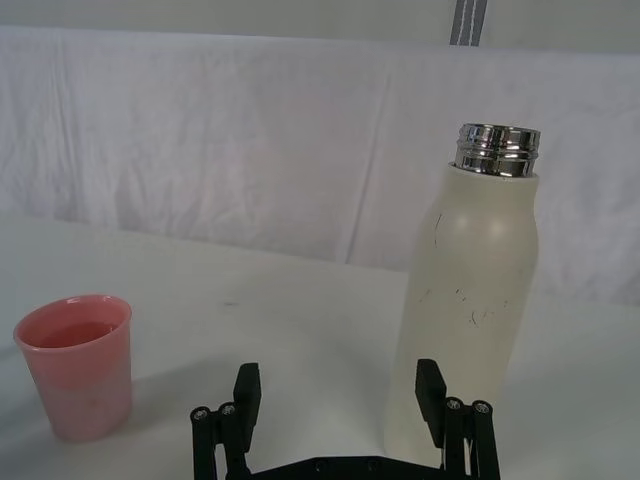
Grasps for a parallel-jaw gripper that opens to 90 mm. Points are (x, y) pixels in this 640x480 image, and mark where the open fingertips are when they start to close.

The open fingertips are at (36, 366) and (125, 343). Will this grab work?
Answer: No

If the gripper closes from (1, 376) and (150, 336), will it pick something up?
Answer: Yes

